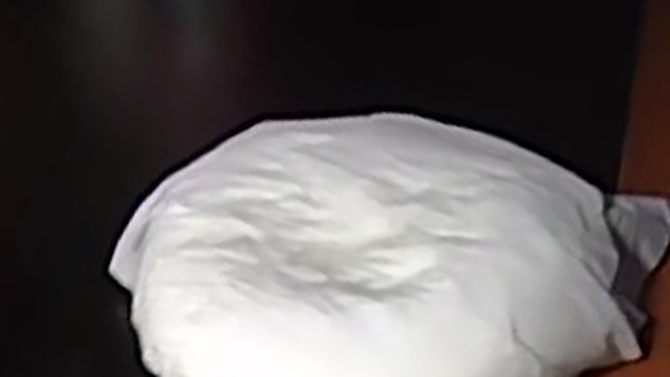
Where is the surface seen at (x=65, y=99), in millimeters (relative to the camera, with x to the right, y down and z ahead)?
(-132, -43, 673)

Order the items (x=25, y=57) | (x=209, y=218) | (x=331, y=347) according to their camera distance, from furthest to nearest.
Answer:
(x=25, y=57)
(x=209, y=218)
(x=331, y=347)

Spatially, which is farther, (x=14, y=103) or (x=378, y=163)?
(x=14, y=103)

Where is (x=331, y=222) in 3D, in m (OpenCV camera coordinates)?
(-0.001, 0.009, 0.358)

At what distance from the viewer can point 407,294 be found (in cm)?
32.8

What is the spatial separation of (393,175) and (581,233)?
0.052m

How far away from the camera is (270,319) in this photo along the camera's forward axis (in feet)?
1.075

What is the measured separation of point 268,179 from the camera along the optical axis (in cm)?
36.8

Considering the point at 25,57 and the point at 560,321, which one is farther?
the point at 25,57

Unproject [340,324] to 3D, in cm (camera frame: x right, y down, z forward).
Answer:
(0.1, 3.3, 32.5)

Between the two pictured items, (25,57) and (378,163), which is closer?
(378,163)

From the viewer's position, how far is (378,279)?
0.339 metres

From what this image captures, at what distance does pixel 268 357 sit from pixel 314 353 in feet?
0.036

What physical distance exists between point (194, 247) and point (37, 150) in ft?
1.159

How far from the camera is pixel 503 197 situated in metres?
0.355

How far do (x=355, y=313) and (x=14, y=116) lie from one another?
0.391m

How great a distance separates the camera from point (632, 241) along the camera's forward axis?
386mm

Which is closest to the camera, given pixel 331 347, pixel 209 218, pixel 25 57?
pixel 331 347

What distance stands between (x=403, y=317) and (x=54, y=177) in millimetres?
396

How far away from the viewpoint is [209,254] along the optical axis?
1.133 feet

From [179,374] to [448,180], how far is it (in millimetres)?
88

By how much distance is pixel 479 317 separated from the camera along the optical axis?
0.325m

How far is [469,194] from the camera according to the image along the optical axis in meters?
0.355
